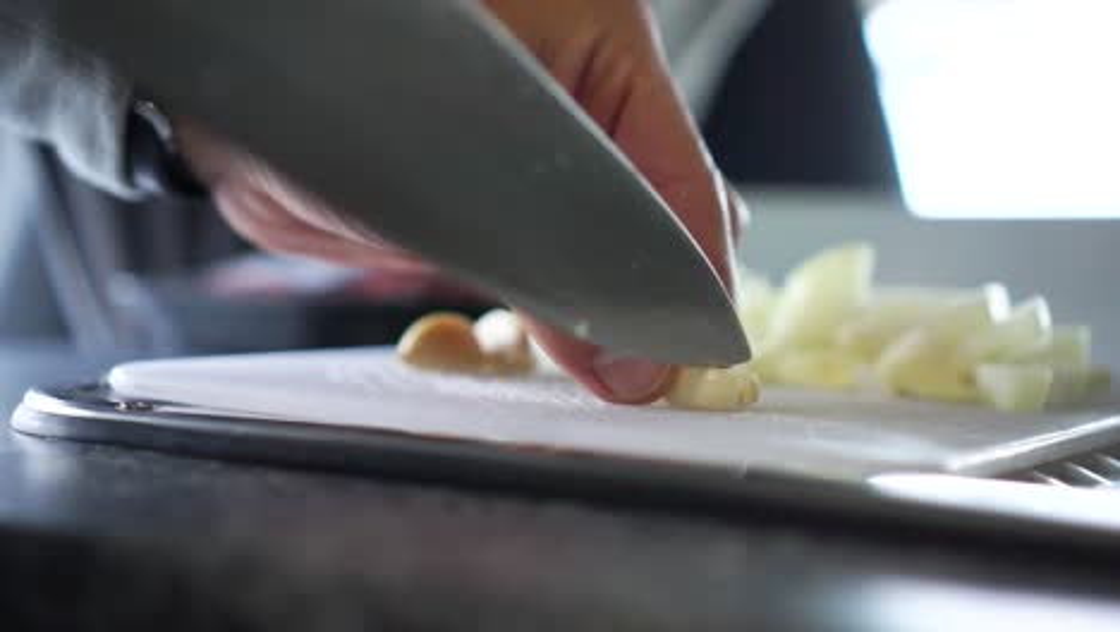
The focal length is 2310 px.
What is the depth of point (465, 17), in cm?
38.7
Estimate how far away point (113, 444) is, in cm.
43.5
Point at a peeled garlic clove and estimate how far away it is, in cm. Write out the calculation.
Position in the image: (714, 389)
Opposite edges: (666, 393), (757, 386)
Span in the image = √((757 - 666)² + (393 - 386)²) = 91 px
Physical span ≈ 1.9 cm
Distance = focal length × physical span / span in the image = 2310 × 1.9 / 91 = 48.2 cm
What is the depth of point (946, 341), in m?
0.584
